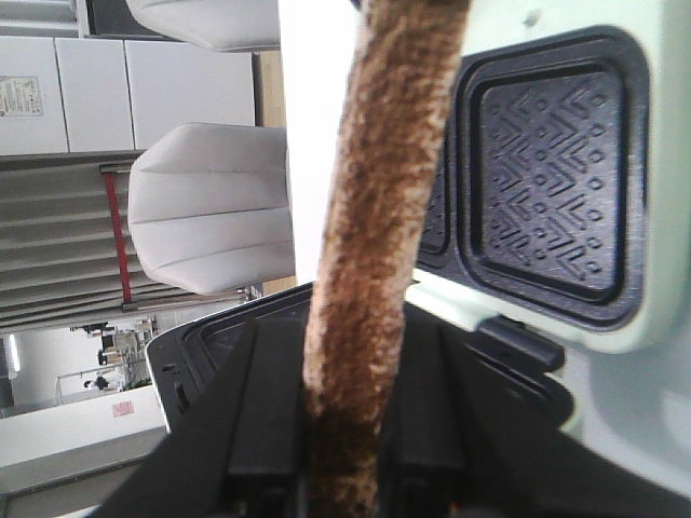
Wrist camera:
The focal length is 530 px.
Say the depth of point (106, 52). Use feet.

8.9

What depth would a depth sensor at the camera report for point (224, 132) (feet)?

4.8

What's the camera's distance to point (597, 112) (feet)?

0.8

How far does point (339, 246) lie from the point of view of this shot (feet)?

0.3

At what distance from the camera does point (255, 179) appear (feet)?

5.2

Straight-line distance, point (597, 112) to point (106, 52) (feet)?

9.6

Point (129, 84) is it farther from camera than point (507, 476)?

yes

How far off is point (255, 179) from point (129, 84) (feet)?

5.3

